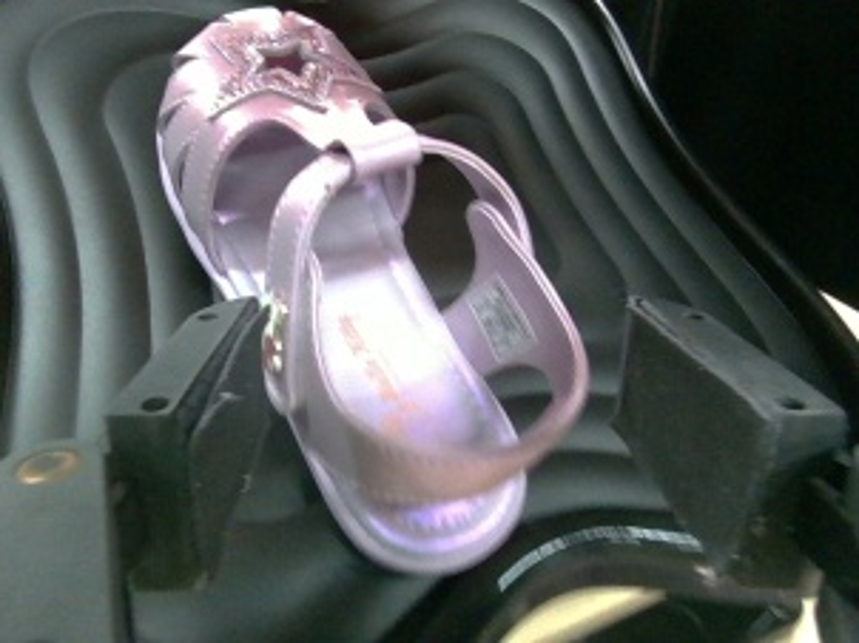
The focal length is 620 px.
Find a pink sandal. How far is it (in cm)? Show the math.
Location: (402, 388)
Edges: (242, 11), (513, 525)
Apparent size = √((513 − 242)² + (525 − 11)²) = 581 px
Real size ≈ 16.8 cm
Distance = focal length × real size ÷ apparent size = 620 × 16.8 ÷ 581 = 17.9 cm
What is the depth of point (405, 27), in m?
0.27
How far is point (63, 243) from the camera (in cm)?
19.0
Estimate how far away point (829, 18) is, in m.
0.48
